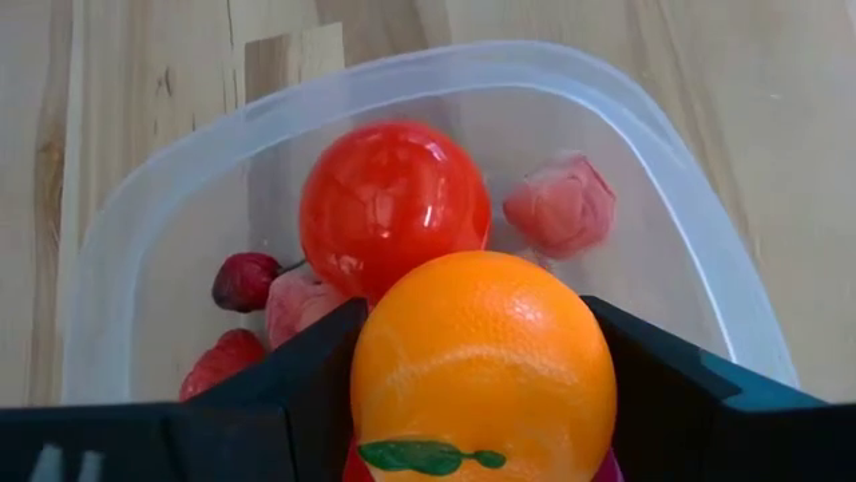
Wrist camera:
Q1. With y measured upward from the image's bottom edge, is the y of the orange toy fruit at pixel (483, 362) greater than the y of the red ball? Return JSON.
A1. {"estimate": "no"}

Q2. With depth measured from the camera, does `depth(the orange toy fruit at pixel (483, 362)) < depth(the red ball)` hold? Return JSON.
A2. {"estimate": "yes"}

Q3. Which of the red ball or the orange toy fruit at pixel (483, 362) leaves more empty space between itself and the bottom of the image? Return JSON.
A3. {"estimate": "the red ball"}

